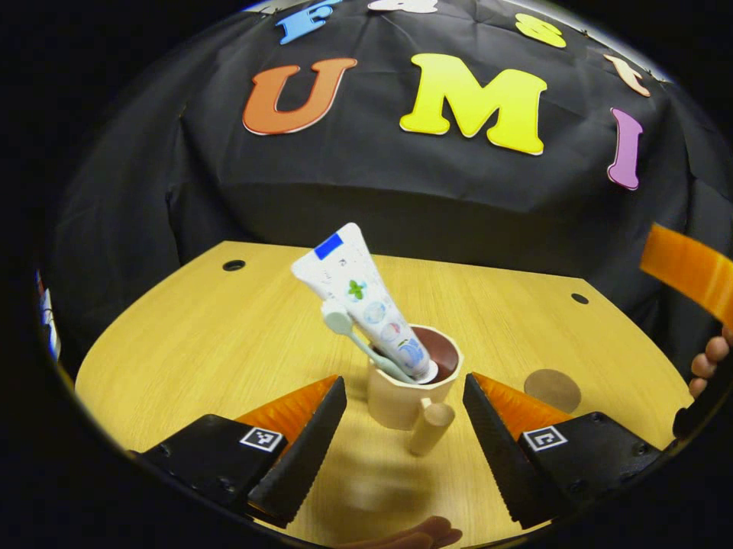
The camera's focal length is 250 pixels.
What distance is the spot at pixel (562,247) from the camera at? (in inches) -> 19.5 in
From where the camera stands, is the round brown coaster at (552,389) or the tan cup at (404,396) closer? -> the tan cup
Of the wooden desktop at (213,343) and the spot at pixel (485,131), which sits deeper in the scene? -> the spot at pixel (485,131)
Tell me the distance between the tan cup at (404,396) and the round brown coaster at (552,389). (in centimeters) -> 22.8 cm
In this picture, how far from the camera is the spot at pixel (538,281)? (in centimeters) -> 50.8 cm
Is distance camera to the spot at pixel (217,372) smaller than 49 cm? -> yes
